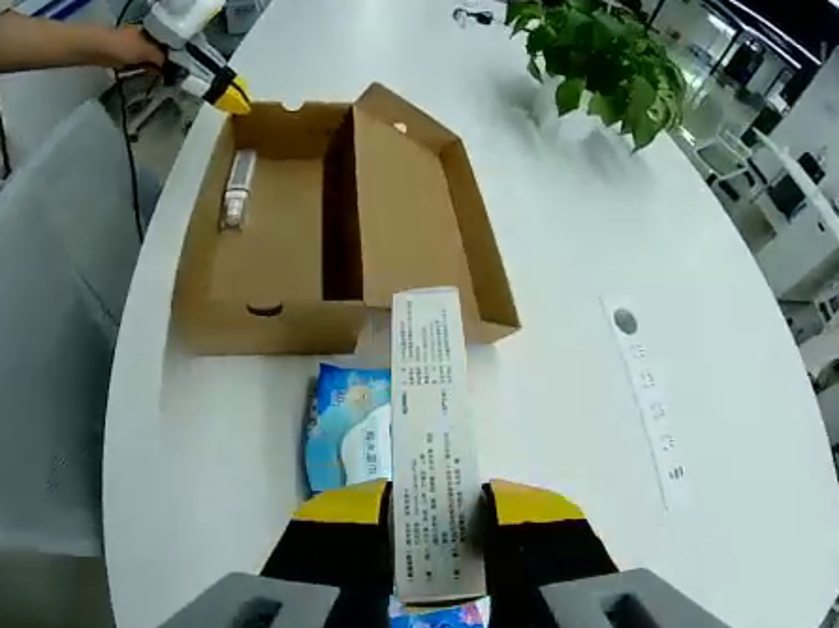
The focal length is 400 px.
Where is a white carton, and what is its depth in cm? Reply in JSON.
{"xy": [439, 489], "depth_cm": 10.8}
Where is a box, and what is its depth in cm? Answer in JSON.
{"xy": [367, 211], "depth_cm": 35.0}
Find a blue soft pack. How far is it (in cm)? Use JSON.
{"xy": [347, 448], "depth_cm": 27.8}
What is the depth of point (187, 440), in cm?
27.8
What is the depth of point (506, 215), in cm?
53.1
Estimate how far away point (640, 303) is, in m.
0.517
